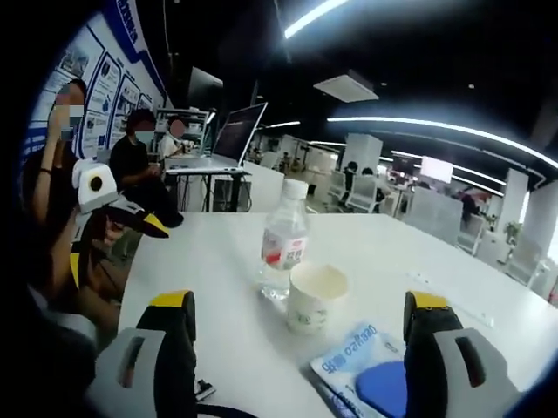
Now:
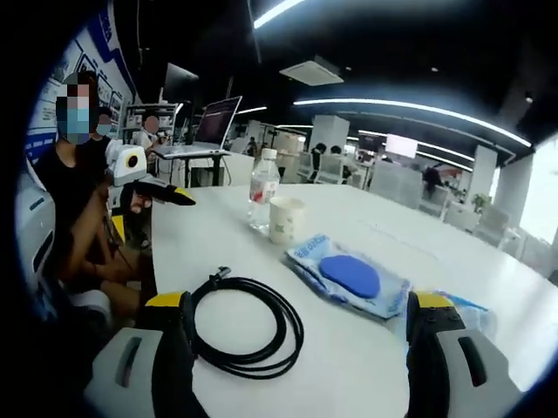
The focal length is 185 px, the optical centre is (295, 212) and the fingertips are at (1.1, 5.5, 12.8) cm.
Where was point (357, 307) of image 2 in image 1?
out of view
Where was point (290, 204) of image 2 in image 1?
[323, 280]
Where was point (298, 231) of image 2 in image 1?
[332, 321]
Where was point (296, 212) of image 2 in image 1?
[330, 302]
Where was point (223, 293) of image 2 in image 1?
out of view
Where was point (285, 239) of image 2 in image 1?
[311, 330]
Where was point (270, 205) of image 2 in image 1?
[290, 282]
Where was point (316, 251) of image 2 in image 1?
[357, 356]
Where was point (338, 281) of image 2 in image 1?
[380, 409]
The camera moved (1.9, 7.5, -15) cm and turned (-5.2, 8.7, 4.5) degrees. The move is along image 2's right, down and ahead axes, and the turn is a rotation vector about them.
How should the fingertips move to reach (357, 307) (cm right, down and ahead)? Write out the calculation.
In image 1: out of view, so can't triangulate
Depth by eye ≈ 21.8 cm
Right of the camera ≈ 8.3 cm
Down from the camera ≈ 13.0 cm
Offset = (right, down, depth) − fingertips = (8.3, 13.0, 21.8) − (1.1, 5.5, 12.8) = (7.2, 7.5, 9.0) cm
Would closing now pinch that exact spot? no
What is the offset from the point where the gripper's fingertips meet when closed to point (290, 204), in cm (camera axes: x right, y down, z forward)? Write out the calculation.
In image 1: (323, 280)
Lens distortion: small
Corrected for the turn = (323, 280) rotated by (5.2, -8.7, -4.5) degrees = (299, 260)
Disparity in y = 260 − 204 = 56 px
Pixels from centre = 260 − 212 = 48 px
Depth = (focal length × move down − pixels from centre × move ahead) ÷ disparity = (185 × 7.5 − 48 × (-15)) ÷ 56 = (1387.5 − (-720)) ÷ 56 = 2107.5 ÷ 56 = 37.6 cm
Right of the camera = (x − centre x) × depth ÷ focal length = (290 − 295) × 37.6 ÷ 185 = -1.0 cm
Down from the camera = (y − centre y) × depth ÷ focal length = (204 − 212) × 37.6 ÷ 185 = -1.6 cm
Offset = (right, down, depth) − fingertips = (-1.0, -1.6, 37.6) − (1.1, 5.5, 12.8) = (-2.1, -7.1, 24.8) cm
Would closing now pinch that exact spot? no
